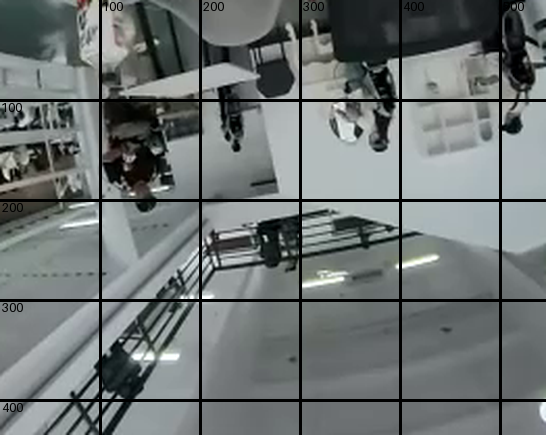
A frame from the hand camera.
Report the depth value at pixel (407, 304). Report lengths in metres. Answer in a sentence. By my estimate, pixel (407, 304) is 6.09 metres from the camera.
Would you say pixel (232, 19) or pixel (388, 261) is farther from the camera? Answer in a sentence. Comparing pixel (232, 19) with pixel (388, 261), the object at greater depth is pixel (388, 261).
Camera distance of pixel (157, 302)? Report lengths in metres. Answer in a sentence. Seen from the camera, pixel (157, 302) lies at a depth of 3.92 metres.
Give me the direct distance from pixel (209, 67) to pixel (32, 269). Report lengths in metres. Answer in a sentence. Going straight from pixel (209, 67) to pixel (32, 269) covers 3.85 metres.
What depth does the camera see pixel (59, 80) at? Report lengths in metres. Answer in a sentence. By my estimate, pixel (59, 80) is 2.82 metres from the camera.
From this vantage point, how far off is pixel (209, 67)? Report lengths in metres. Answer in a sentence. By my estimate, pixel (209, 67) is 1.38 metres from the camera.
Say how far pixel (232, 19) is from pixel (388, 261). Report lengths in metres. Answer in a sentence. distance from pixel (232, 19) to pixel (388, 261) is roughly 6.13 metres
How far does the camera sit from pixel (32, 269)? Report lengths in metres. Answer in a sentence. The image puts pixel (32, 269) at a depth of 3.67 metres.
